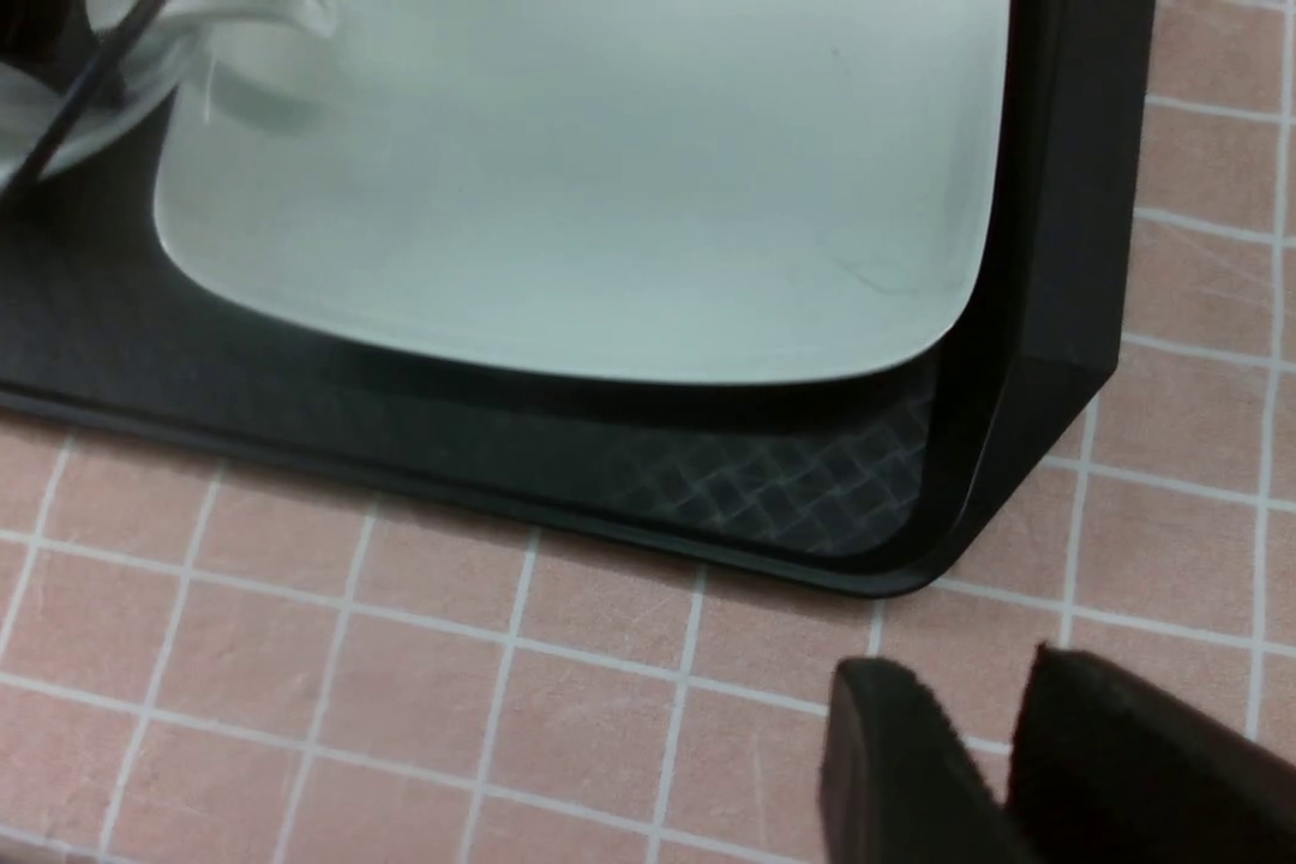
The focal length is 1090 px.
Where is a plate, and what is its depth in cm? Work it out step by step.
Position in the image: (627, 190)
Edge pixels: (155, 192), (991, 192)
Size in the image = 991 - 155 = 836 px
Actual size ≈ 24.6 cm
Distance = focal length * actual size / size in the image = 1090 * 24.6 / 836 = 32.1 cm
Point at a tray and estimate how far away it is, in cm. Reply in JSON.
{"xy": [829, 487], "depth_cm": 31.4}
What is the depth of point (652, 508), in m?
0.32
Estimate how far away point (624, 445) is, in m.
0.32
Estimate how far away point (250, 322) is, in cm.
33.9
